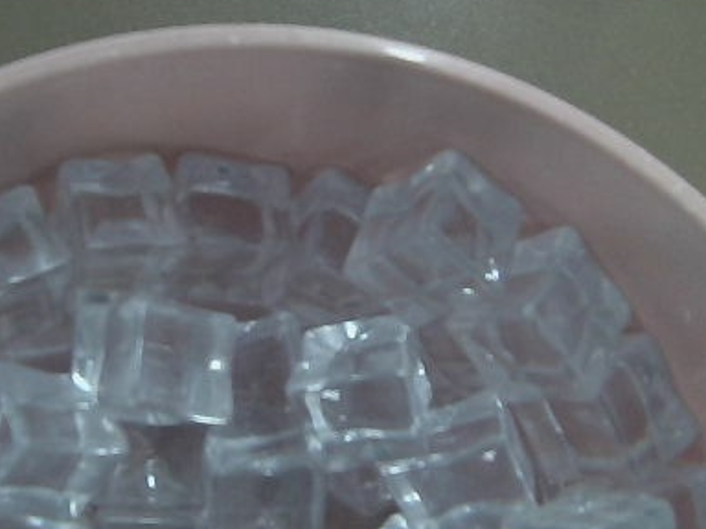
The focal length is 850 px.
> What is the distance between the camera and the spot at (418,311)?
16.2 cm
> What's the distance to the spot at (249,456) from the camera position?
16.2 cm
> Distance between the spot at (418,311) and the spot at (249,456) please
4.2 cm
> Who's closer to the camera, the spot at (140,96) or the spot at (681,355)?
the spot at (140,96)
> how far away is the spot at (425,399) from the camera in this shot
16.2 cm
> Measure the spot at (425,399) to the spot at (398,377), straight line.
0.7 cm
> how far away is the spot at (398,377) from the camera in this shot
16.0 cm
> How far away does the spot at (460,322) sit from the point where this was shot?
16.2 cm
